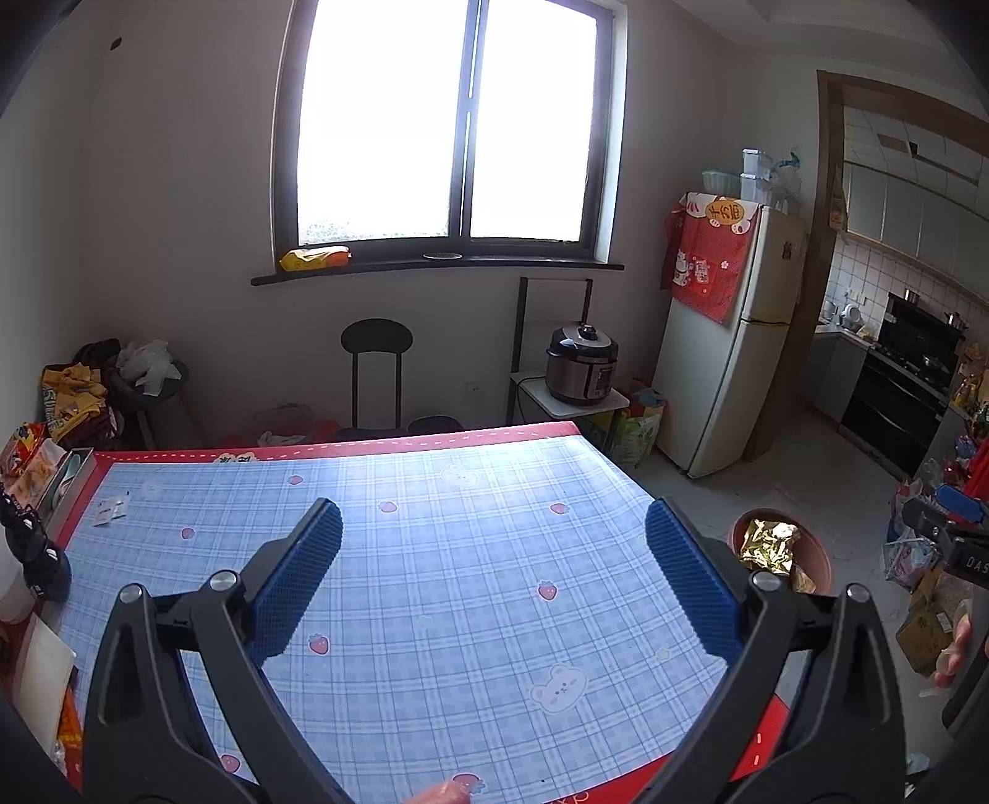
Find the true width of the pressure cooker.
26.0 cm.

From this vantage point, how far off is the blue plaid cloth?
39.9 cm.

how far is it the pressure cooker at (x=581, y=364) to the blue plaid cloth at (x=496, y=626)
110.2 cm.

